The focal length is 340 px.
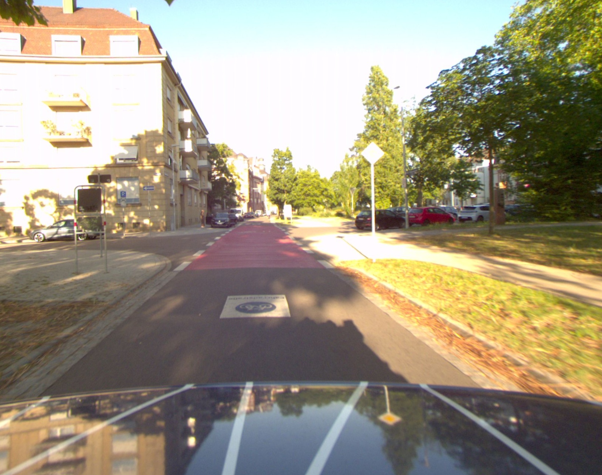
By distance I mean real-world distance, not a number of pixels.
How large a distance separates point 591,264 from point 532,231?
24.9 ft

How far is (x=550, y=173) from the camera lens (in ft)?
67.9

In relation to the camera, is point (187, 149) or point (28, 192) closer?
point (28, 192)

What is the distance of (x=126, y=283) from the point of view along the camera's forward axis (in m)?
7.45

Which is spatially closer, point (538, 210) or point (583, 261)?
point (583, 261)

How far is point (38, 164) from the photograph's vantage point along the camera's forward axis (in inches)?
914

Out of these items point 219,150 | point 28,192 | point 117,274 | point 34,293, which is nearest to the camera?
point 34,293

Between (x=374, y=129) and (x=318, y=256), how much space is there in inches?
1518

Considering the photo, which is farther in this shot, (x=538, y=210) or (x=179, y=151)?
(x=179, y=151)

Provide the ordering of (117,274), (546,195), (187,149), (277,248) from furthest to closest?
(187,149) → (546,195) → (277,248) → (117,274)

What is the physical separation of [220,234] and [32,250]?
10998mm

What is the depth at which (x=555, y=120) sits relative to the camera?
12211 mm

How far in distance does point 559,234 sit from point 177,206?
26.4 meters

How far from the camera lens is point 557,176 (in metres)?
20.0

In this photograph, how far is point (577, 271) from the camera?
7747mm

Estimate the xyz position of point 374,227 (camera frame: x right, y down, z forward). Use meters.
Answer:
(4.65, -0.74, 23.95)

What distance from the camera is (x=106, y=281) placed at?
7.59m

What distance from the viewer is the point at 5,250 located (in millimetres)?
15209

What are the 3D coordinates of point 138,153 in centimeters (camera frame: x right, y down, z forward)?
(-1318, -671, 2502)

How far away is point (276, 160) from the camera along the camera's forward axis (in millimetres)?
43159

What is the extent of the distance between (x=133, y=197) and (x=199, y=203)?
56.9ft

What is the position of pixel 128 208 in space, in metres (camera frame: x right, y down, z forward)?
(-13.92, -2.30, 25.14)

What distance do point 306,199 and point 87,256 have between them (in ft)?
218
